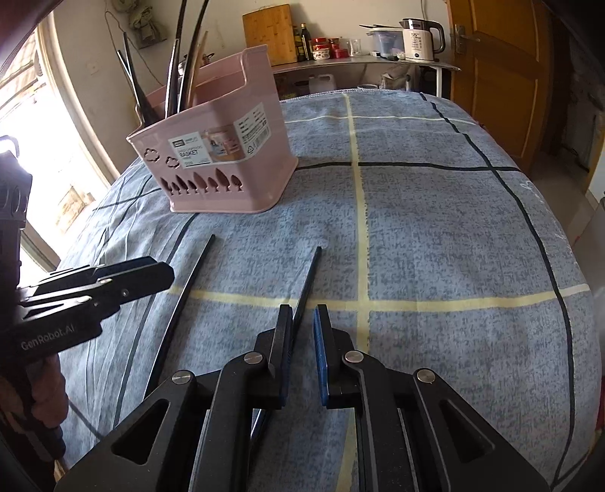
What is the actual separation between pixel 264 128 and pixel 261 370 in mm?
177

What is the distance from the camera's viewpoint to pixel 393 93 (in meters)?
0.358

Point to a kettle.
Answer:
[420,38]

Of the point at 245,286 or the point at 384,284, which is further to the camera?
the point at 245,286

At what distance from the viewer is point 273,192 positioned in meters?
0.208

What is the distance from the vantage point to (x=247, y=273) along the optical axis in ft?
0.538

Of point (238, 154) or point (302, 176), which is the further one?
point (302, 176)

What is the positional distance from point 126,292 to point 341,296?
127 mm

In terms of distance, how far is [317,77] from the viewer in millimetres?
1072

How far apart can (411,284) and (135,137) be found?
26.6cm

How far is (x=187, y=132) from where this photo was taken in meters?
0.151

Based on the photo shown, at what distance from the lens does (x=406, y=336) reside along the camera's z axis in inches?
4.44

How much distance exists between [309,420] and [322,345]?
48mm

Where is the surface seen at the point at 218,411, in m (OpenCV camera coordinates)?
(-0.023, 0.043, 0.051)

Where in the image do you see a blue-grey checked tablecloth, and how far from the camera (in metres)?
[434,235], 0.147 metres

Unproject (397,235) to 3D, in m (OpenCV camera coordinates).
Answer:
(0.068, -0.013, 0.154)

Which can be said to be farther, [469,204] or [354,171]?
[354,171]

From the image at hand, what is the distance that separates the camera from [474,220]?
0.146 metres

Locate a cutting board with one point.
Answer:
(270, 34)

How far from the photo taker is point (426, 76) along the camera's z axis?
0.912 metres
